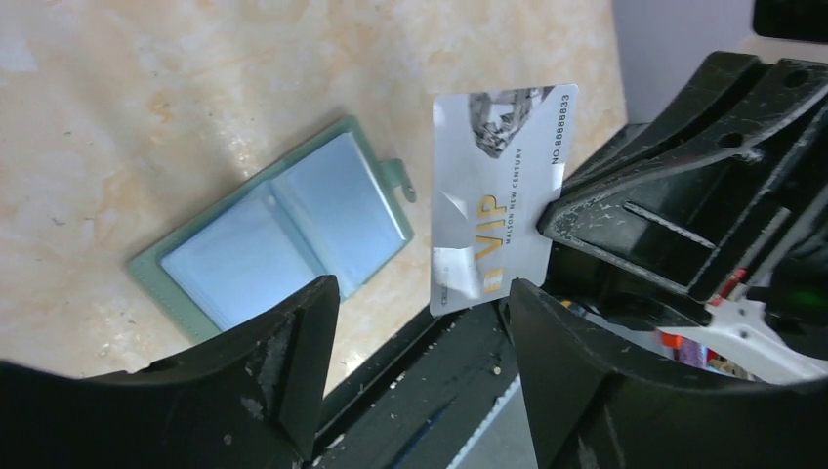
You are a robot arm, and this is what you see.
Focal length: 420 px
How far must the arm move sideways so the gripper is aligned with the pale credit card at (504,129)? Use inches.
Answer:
1.0 inches right
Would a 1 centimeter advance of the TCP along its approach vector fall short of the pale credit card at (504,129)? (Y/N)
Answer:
Y
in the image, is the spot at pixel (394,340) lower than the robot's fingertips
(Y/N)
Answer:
Y
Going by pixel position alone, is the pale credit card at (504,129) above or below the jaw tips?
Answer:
above
